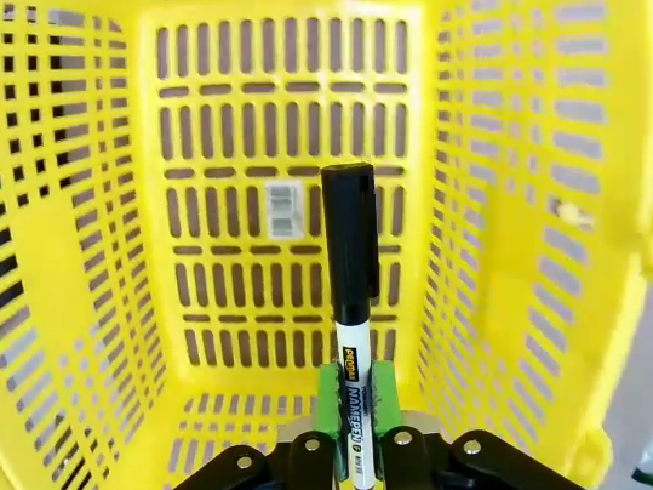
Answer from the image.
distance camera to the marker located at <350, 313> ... 5 inches.
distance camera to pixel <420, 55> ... 10 inches.
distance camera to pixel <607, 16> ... 4 inches.
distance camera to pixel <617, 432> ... 15 inches.
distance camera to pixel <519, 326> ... 7 inches.
